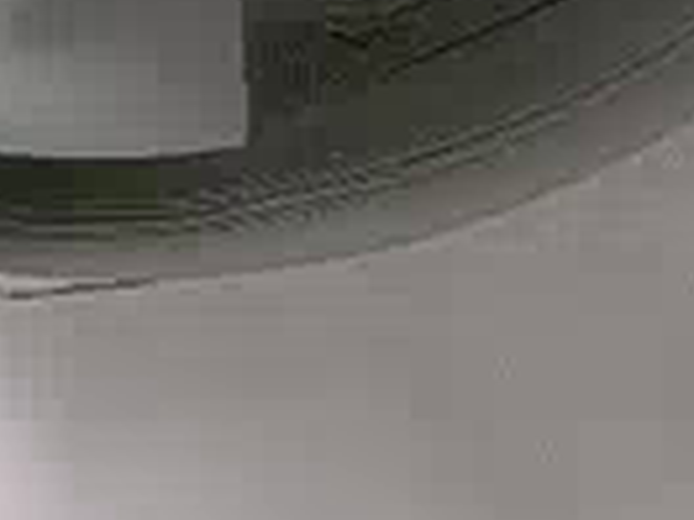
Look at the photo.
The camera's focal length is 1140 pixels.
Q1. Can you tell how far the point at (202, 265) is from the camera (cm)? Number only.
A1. 14.6

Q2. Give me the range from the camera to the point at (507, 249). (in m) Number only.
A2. 0.177

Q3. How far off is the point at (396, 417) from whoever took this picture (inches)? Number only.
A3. 7.1

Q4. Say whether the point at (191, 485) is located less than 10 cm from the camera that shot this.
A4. no

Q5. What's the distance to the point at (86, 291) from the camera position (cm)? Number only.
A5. 18.8

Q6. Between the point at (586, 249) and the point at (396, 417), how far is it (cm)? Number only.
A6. 3.9

